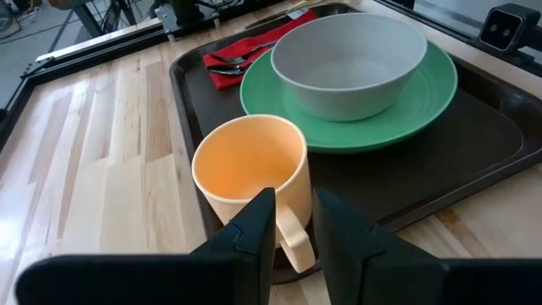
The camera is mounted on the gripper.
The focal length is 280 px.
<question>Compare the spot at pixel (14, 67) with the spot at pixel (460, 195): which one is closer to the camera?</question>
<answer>The spot at pixel (460, 195).</answer>
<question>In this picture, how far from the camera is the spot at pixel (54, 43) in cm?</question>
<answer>Roughly 299.6 cm.</answer>
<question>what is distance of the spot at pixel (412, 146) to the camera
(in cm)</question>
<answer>Roughly 29.6 cm.</answer>
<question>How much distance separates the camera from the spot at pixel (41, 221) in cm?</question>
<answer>Roughly 32.5 cm.</answer>
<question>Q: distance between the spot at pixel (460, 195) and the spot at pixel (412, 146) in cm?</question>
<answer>Roughly 7.9 cm.</answer>
